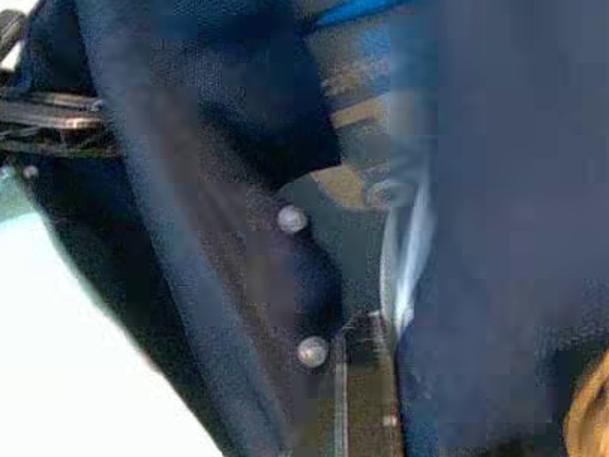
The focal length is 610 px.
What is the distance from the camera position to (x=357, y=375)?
0.075 meters

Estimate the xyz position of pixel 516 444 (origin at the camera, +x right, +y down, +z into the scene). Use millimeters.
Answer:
(24, 24, 66)

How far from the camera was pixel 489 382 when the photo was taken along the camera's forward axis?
2.66 inches

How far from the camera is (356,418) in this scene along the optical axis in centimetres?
6.9

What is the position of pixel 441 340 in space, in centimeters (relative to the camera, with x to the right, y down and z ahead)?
(1.6, 1.3, 7.0)

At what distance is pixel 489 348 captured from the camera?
0.068 meters

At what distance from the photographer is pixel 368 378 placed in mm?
74

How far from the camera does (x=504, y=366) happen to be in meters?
0.068

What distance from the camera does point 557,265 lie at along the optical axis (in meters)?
0.070

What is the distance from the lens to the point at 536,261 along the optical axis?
7.0 centimetres

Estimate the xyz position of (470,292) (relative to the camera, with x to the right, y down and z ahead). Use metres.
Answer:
(0.020, 0.008, 0.071)

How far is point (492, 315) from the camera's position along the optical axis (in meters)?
0.069
